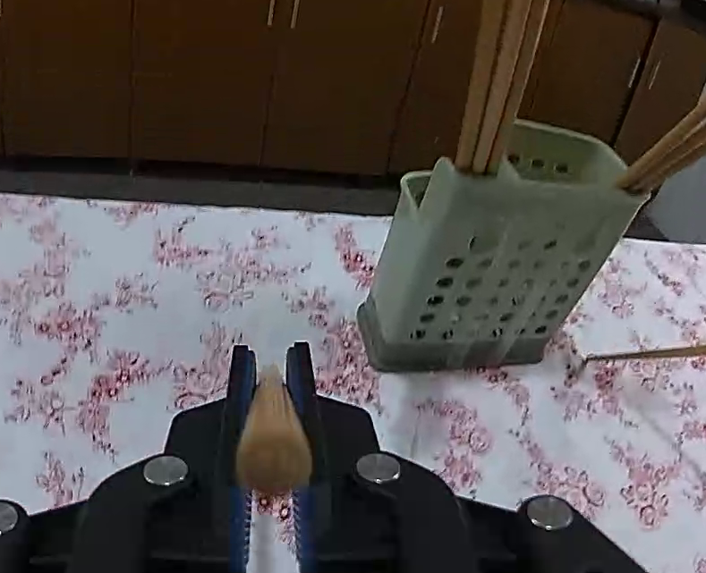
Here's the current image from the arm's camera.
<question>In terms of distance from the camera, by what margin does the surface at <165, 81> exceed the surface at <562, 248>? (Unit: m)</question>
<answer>approximately 1.01 m</answer>
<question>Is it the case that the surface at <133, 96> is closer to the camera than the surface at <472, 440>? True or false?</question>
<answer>false</answer>
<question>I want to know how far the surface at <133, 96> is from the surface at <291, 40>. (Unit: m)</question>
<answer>approximately 0.44 m</answer>
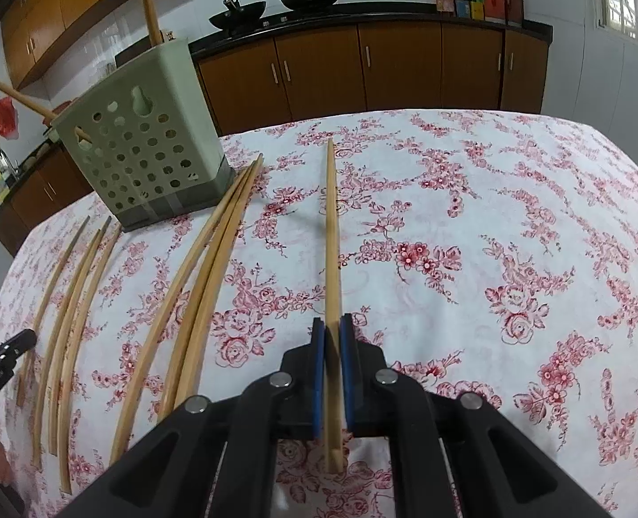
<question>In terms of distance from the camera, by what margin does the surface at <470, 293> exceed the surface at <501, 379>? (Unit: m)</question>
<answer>approximately 0.03 m</answer>
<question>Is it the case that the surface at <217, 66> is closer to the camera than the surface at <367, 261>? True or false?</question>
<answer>false</answer>
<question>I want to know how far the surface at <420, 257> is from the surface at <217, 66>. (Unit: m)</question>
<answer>approximately 1.34 m</answer>
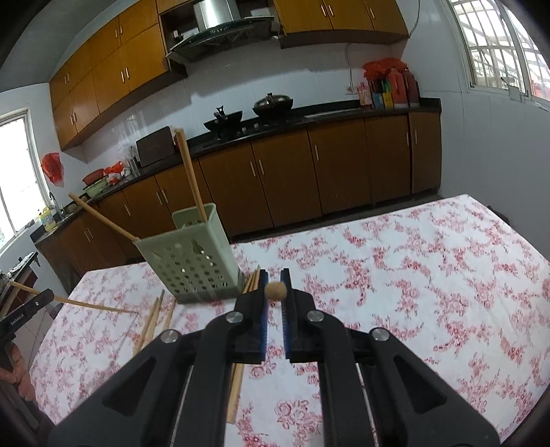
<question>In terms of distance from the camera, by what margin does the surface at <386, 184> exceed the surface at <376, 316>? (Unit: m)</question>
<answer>approximately 1.22 m</answer>
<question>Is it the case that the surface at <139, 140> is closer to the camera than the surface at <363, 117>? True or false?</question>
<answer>false</answer>
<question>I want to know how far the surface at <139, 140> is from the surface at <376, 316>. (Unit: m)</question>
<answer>approximately 2.28 m</answer>
